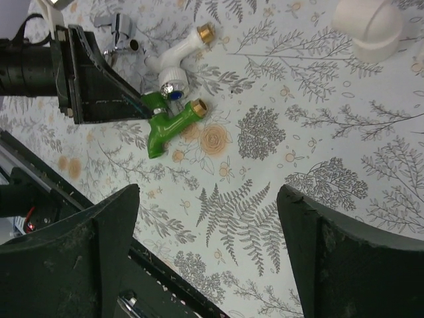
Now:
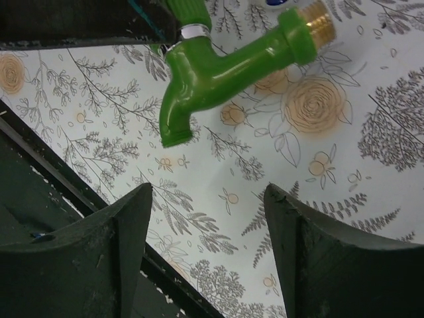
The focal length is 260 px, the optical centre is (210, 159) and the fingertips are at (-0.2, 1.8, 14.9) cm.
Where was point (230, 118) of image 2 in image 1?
[177, 158]
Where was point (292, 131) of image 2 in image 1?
[206, 155]
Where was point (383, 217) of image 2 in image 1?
[264, 189]
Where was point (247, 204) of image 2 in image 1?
[195, 205]
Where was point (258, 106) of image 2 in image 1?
[188, 147]
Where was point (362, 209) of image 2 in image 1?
[252, 188]
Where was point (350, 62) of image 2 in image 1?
[223, 112]
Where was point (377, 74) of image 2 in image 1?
[236, 114]
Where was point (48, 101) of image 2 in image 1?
[92, 177]
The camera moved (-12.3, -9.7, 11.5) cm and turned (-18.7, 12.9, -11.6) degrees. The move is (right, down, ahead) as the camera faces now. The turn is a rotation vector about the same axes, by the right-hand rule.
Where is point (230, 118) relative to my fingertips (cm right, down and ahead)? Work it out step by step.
Same point in image 1: (177, 158)
Lens distortion: small
Corrected for the turn = (177, 158) rotated by (18.7, -12.9, 11.6) degrees = (121, 53)
Shift in x = 121 − 230 = -109 px
Pixels from centre = 121 − 210 = -89 px
Depth = (focal length × move right − pixels from centre × move ahead) ÷ shift = (260 × (-12.3) − (-89) × 11.5) ÷ (-109) = (-3198 − (-1023.5)) ÷ (-109) = -2174.5 ÷ (-109) = 19.9 cm
Right of the camera = (x − centre x) × depth ÷ focal length = (230 − 210) × 19.9 ÷ 260 = 1.5 cm
Down from the camera = (y − centre y) × depth ÷ focal length = (118 − 159) × 19.9 ÷ 260 = -3.1 cm
Offset = (right, down, depth) − fingertips = (1.5, -3.1, 19.9) − (-0.2, 1.8, 14.9) = (1.7, -4.9, 5.0) cm
Is that point where the fingertips would close? no
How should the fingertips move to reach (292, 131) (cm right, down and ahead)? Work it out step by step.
Same point in image 1: (206, 155)
Lens distortion: small
Corrected for the turn = (206, 155) rotated by (18.7, -12.9, 11.6) degrees = (154, 58)
Shift in x = 154 − 292 = -138 px
Pixels from centre = 154 − 210 = -56 px
Depth = (focal length × move right − pixels from centre × move ahead) ÷ shift = (260 × (-12.3) − (-56) × 11.5) ÷ (-138) = (-3198 − (-644)) ÷ (-138) = -2554 ÷ (-138) = 18.5 cm
Right of the camera = (x − centre x) × depth ÷ focal length = (292 − 210) × 18.5 ÷ 260 = 5.8 cm
Down from the camera = (y − centre y) × depth ÷ focal length = (131 − 159) × 18.5 ÷ 260 = -2.0 cm
Offset = (right, down, depth) − fingertips = (5.8, -2.0, 18.5) − (-0.2, 1.8, 14.9) = (6.0, -3.8, 3.6) cm
Is that point where the fingertips would close? no
